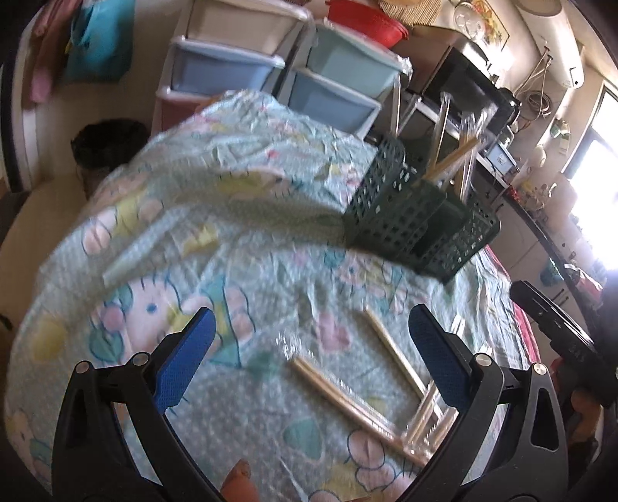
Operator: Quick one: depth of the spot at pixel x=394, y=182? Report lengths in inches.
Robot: ~8.0 inches
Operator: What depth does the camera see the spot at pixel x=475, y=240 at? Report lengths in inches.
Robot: ~9.6 inches
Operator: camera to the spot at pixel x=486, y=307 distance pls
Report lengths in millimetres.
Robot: ~293 millimetres
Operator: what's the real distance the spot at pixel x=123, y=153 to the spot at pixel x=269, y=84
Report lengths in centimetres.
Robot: ~55.0 centimetres
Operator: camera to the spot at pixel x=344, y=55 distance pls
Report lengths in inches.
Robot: ~19.9 inches
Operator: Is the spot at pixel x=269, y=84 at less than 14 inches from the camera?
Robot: no
